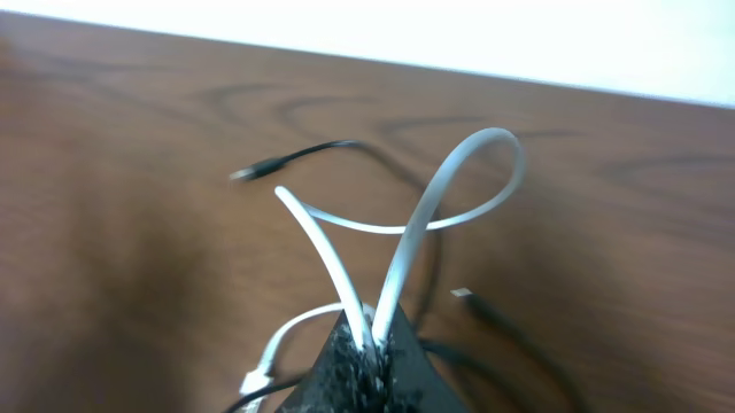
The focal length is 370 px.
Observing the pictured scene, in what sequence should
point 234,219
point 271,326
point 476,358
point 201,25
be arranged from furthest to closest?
point 201,25 > point 234,219 > point 271,326 > point 476,358

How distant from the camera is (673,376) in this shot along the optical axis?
0.23m

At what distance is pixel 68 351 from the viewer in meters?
0.27

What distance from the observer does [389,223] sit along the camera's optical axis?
309 millimetres

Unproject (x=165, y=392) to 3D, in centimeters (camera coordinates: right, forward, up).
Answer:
(-13.4, 24.9, -12.7)

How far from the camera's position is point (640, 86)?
378 millimetres

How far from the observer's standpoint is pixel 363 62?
44.3 centimetres

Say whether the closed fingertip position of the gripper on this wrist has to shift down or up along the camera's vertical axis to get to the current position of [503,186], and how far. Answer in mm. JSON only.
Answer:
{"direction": "up", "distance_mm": 51}

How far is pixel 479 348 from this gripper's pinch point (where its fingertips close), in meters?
0.18

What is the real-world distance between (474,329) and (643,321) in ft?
0.37

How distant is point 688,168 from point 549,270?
0.17m

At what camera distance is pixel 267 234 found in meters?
0.31

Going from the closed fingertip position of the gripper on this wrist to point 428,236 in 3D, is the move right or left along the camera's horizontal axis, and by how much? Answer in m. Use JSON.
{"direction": "right", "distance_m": 0.052}

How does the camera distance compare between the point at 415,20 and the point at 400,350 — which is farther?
the point at 415,20

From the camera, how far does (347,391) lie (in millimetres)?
68

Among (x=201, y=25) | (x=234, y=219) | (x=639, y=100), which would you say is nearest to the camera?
(x=234, y=219)

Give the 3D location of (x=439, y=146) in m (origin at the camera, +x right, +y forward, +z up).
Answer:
(0.071, 0.353, 0.056)

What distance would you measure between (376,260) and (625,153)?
243mm

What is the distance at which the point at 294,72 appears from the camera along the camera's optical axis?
1.452 feet

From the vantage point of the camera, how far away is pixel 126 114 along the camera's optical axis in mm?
427

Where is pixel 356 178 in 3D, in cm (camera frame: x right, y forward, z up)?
(-0.7, 34.0, 2.4)

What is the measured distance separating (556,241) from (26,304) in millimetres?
423

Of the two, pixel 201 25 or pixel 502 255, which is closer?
pixel 502 255

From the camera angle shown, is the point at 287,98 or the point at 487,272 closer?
the point at 487,272

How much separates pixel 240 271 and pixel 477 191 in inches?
8.17

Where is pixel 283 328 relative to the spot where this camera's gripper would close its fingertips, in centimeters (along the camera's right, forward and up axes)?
(-5.8, 17.2, -5.4)

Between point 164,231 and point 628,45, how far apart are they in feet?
1.54
